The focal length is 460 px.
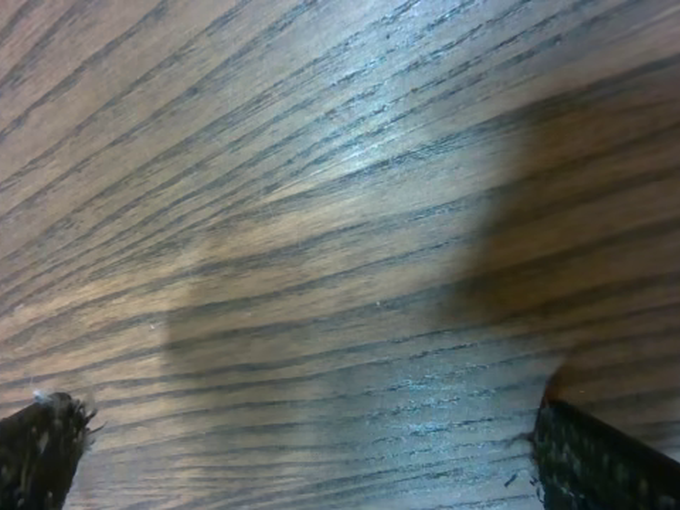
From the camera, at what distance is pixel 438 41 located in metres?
0.08

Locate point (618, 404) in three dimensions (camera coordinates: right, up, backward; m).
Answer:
(0.055, -0.029, -0.093)

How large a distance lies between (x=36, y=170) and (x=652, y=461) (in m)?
0.14

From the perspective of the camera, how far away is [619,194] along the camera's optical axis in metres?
0.08

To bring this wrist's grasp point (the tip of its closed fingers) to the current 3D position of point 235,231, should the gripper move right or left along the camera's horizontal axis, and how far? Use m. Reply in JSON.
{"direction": "left", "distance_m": 0.019}

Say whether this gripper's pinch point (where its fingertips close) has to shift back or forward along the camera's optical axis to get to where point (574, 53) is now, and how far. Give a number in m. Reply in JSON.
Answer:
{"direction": "back", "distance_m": 0.017}

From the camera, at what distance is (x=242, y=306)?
0.11 meters

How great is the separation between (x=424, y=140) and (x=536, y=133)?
0.064 feet

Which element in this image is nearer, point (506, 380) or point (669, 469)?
point (669, 469)

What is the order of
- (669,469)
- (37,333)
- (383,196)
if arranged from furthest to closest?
(37,333)
(383,196)
(669,469)

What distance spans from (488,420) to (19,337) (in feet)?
0.45

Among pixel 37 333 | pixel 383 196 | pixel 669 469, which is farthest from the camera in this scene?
pixel 37 333

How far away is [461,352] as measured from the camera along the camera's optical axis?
0.10m

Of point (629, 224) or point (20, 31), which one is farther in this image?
point (20, 31)

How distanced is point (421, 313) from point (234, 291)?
0.146ft

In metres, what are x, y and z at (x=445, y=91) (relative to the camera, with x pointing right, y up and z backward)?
(0.019, 0.030, -0.084)

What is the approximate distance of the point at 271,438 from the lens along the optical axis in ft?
0.40

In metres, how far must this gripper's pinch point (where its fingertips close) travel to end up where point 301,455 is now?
0.03

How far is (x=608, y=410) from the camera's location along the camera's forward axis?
0.09 meters

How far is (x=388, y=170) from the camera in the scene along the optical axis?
0.09m

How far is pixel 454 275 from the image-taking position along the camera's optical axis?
9.4 cm

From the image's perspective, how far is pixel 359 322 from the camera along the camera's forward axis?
0.340 feet

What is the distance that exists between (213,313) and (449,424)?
0.06 metres

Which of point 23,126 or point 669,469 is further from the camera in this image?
point 23,126

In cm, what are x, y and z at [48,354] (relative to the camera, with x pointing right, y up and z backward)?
(-9.0, -3.1, -13.6)

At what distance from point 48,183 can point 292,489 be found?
0.344 feet

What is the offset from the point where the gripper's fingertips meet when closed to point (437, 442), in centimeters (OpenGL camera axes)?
(2.8, -0.9, -1.3)
